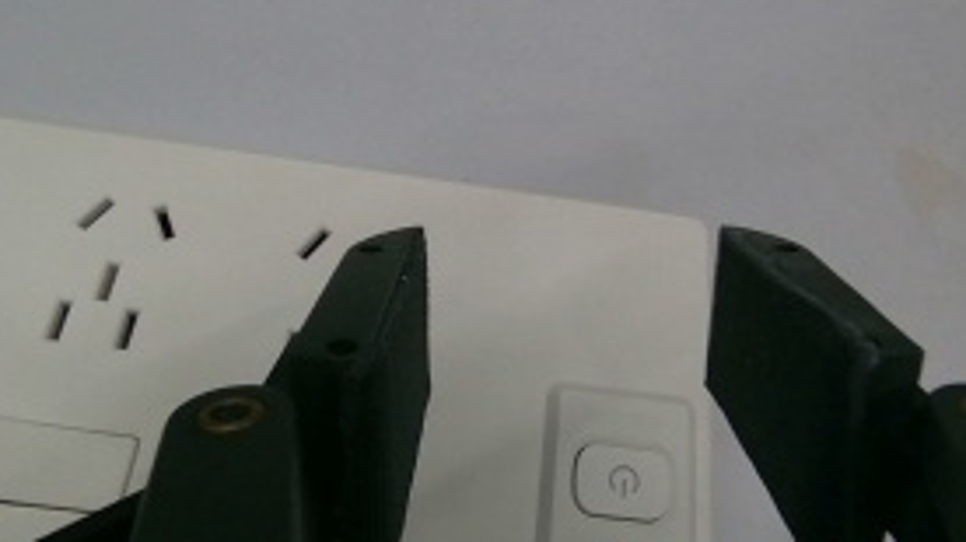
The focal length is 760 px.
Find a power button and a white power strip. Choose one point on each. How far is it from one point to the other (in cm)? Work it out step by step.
Power button: pixel (621, 477), depth ≈ 14.0 cm
White power strip: pixel (43, 277), depth ≈ 14.6 cm
Gap across the image ≈ 11.7 cm
Depth gap = 14.6 - 14.0 = 0.6 cm
Straight-line distance = sqrt(gap across the image^2 + depth gap^2) = sqrt(11.7^2 + 0.6^2) = 11.7 cm
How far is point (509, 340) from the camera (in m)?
0.151
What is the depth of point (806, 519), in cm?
8.8
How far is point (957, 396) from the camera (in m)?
0.076
